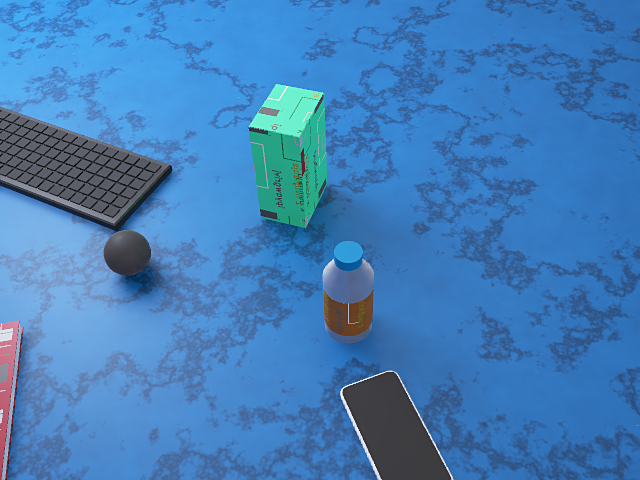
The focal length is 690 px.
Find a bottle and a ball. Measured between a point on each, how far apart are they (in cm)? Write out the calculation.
Bottle: pixel (348, 294), depth ≈ 72.4 cm
Ball: pixel (127, 252), depth ≈ 82.8 cm
Gap in the image plane ≈ 26.4 cm
Depth gap = 82.8 - 72.4 = 10.4 cm
Distance = √(gap in the image plane² + depth gap²) = √(26.4² + 10.4²) = 28.4 cm
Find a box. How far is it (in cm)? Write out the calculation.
Pixel: (290, 154)
Edge pixels: (286, 86), (290, 224)
Size in the image = √((290 - 286)² + (224 - 86)²) = 138 px
Real size ≈ 17.8 cm
Depth = focal length × real size / size in the image = 690 × 17.8 / 138 = 89.0 cm
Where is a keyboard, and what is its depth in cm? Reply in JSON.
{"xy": [75, 170], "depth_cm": 97.6}
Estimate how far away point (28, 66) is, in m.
1.180
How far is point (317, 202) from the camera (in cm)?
93.8
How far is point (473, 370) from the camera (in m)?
0.763
